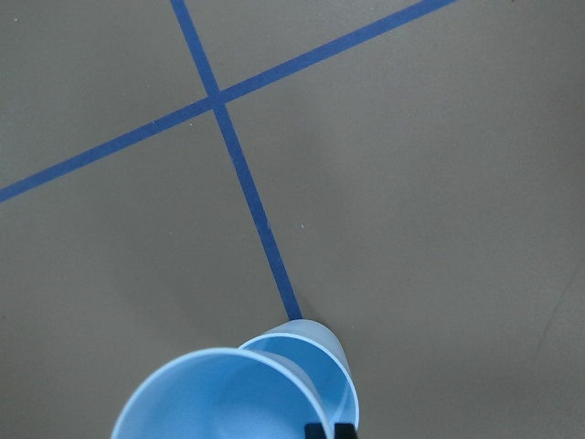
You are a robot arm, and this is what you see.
Operator: Pixel (261, 238) and pixel (73, 382): distance (mm)?
Robot: 187
Operator: Depth to pixel (40, 50), please. Answer in mm.
Robot: 337
Operator: Say the depth of pixel (472, 386). Answer in mm.
Robot: 284
Operator: What's the range from the camera to pixel (43, 334) (mm)?
Robot: 332
